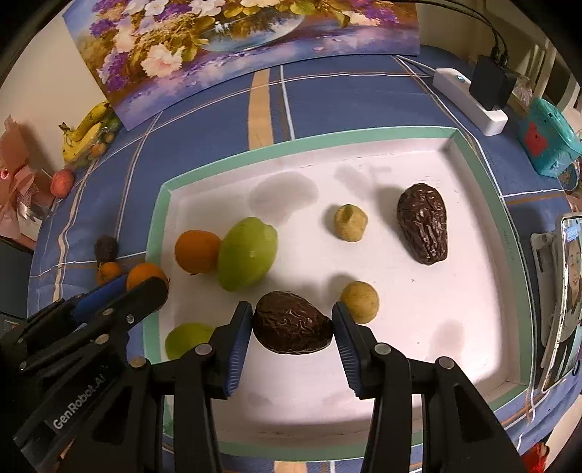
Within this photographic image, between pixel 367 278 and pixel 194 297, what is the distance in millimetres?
137

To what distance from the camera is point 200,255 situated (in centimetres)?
14.9

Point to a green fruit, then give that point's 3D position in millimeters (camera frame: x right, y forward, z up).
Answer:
(187, 338), at (-68, 128, -59)

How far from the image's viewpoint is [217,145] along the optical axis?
0.221 metres

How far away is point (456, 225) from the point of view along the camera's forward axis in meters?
0.142

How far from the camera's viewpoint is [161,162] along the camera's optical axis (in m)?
0.241

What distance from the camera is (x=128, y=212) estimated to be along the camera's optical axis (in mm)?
231

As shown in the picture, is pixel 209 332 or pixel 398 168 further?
pixel 398 168

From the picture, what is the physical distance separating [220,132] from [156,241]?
0.146 metres

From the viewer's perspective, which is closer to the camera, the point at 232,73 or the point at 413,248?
the point at 413,248

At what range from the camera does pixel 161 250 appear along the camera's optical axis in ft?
0.585

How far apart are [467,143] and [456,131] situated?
0.054 ft

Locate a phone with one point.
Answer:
[569,298]

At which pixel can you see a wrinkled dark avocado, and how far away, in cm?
(293, 321), 10.4 cm

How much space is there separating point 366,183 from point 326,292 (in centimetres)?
9.4

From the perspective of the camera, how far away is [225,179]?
7.64 inches

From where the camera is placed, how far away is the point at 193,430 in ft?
0.128

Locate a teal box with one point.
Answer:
(547,140)

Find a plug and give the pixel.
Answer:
(492, 83)

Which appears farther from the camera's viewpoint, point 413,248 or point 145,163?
point 145,163

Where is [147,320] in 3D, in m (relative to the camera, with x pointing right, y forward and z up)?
(-0.115, 0.147, -0.057)

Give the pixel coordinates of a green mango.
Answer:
(247, 252)

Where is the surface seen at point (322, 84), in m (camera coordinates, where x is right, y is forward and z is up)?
(0.041, 0.225, 0.209)
